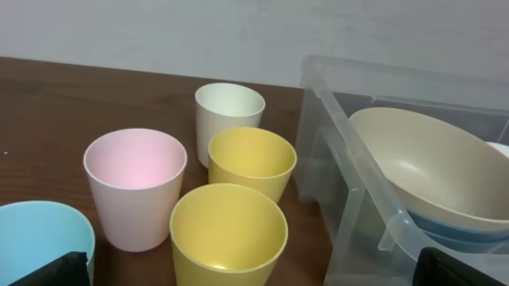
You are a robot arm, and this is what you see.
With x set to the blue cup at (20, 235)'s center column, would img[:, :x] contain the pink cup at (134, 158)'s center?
No.
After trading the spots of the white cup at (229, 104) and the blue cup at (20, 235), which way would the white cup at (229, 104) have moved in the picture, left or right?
Left.
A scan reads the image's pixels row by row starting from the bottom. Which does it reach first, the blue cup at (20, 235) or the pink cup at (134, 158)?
The blue cup.
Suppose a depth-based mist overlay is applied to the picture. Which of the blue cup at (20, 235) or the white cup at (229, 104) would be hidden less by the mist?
The blue cup.
